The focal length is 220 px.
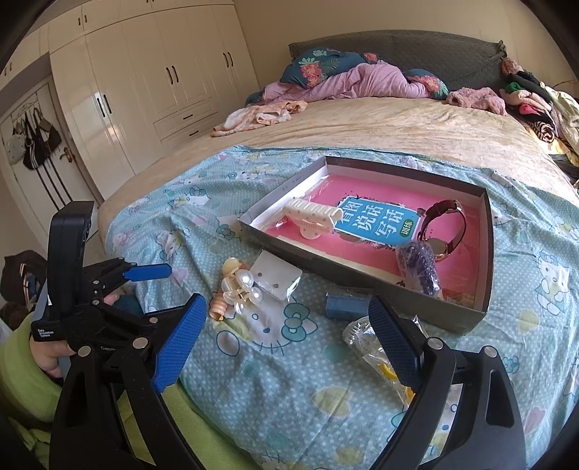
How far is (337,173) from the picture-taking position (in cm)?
40.6

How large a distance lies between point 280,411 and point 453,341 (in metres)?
0.168

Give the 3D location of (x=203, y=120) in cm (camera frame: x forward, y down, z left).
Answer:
(211.7, -131.2, 94.5)

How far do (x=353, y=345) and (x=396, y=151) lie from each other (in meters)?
0.433

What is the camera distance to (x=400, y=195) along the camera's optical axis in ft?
1.032

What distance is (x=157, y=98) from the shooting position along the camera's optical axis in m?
1.595

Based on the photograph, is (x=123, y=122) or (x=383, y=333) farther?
(x=123, y=122)

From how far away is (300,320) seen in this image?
0.695 ft

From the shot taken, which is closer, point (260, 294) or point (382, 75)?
point (260, 294)

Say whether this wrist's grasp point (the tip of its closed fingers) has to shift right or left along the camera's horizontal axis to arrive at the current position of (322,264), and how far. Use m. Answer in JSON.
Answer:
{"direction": "right", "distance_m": 0.034}

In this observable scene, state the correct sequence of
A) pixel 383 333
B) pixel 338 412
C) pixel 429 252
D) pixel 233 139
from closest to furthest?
pixel 383 333 → pixel 338 412 → pixel 429 252 → pixel 233 139

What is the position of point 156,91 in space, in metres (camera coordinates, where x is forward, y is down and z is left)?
(1.554, -1.440, 1.289)

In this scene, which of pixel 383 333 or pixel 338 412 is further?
pixel 338 412

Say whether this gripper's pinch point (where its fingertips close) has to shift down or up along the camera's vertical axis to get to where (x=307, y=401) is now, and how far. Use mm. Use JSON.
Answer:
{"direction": "down", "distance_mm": 101}

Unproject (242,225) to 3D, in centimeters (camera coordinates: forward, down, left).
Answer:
(29.1, -1.6, 6.0)

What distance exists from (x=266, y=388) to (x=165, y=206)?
47.2 cm

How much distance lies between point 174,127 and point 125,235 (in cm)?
196.5

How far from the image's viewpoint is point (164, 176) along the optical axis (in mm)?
746

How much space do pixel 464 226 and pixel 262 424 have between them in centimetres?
27.5

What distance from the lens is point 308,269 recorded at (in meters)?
0.245

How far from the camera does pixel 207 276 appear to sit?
0.276 metres

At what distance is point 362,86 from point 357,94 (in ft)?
0.215

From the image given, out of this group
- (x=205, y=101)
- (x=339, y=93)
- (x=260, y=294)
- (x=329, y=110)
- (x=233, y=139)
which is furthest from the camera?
(x=205, y=101)

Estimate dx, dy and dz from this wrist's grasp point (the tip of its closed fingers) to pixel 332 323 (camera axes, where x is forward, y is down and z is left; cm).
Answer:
(7.2, 4.7, -4.2)

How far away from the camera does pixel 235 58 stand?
81.56 inches

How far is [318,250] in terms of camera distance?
10.58 inches

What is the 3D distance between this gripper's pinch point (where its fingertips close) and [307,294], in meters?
0.107
